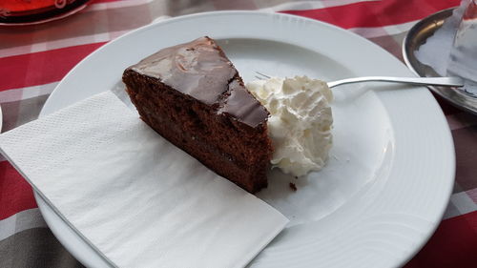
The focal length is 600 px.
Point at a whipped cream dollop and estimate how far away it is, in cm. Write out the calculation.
Location: (297, 121)
Edge pixels: (285, 78), (309, 171)
Apparent size = √((309 − 285)² + (171 − 78)²) = 96 px
Actual size ≈ 6.0 cm
Depth = focal length × actual size / apparent size = 600 × 6.0 / 96 = 37.5 cm
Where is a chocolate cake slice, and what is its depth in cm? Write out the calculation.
Location: (203, 110)
Edge pixels: (148, 56), (266, 180)
Apparent size = √((266 − 148)² + (180 − 56)²) = 171 px
Actual size ≈ 10.7 cm
Depth = focal length × actual size / apparent size = 600 × 10.7 / 171 = 37.5 cm
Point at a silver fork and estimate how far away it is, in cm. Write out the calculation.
Location: (392, 80)
Edge pixels: (255, 76), (463, 82)
Apparent size = √((463 − 255)² + (82 − 76)²) = 208 px
Actual size ≈ 14.0 cm
Depth = focal length × actual size / apparent size = 600 × 14.0 / 208 = 40.4 cm
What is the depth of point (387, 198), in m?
0.339
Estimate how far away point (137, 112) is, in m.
0.409
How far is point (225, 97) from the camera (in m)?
0.359
